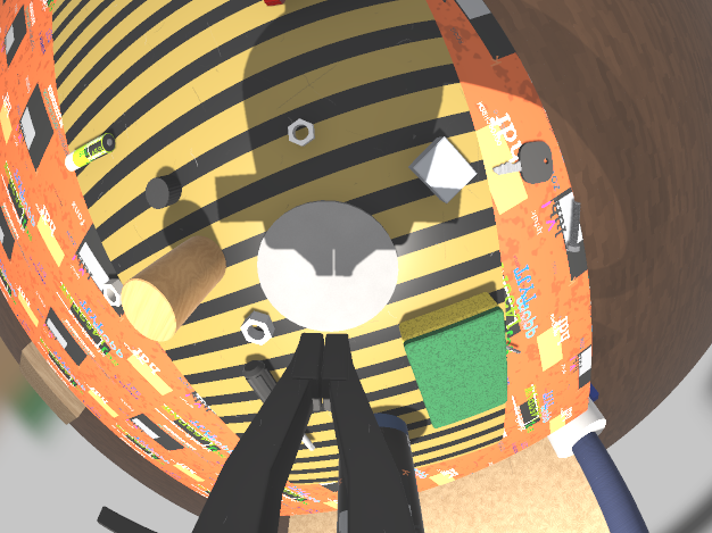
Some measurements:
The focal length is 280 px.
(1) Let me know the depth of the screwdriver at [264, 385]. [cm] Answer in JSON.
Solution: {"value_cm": 18.5}
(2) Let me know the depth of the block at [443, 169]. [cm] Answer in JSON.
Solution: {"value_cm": 13.4}
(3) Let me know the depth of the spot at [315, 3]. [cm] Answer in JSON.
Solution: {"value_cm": 10.7}
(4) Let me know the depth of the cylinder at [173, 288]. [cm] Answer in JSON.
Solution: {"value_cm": 11.1}
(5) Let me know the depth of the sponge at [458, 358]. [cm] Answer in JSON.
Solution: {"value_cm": 16.7}
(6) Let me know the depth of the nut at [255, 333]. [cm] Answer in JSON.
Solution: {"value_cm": 18.3}
